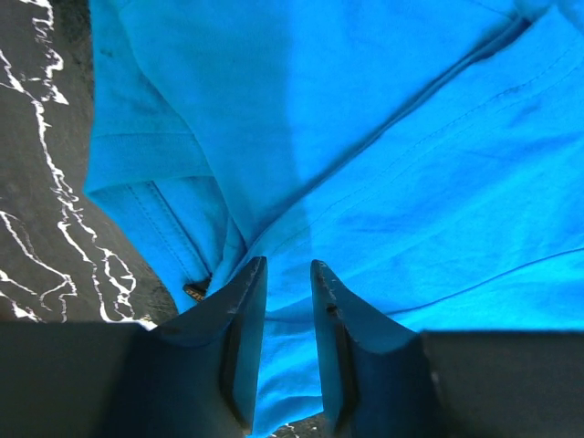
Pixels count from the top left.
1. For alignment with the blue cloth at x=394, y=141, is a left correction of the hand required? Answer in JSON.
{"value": false}
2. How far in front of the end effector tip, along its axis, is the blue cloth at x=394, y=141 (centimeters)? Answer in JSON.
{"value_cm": 3.1}
